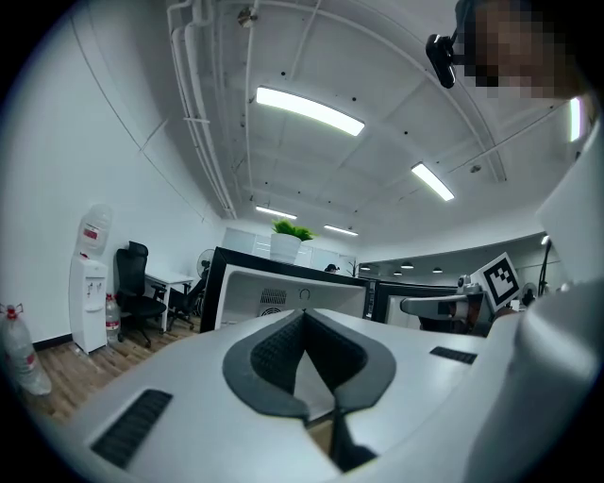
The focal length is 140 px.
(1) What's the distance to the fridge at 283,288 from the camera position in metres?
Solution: 0.47 m
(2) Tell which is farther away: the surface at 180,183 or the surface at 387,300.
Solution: The surface at 180,183
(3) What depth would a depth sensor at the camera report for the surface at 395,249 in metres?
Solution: 4.18 m
